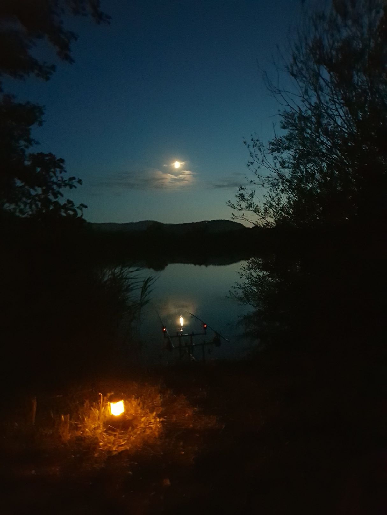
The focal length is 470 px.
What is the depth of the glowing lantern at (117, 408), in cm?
527.0
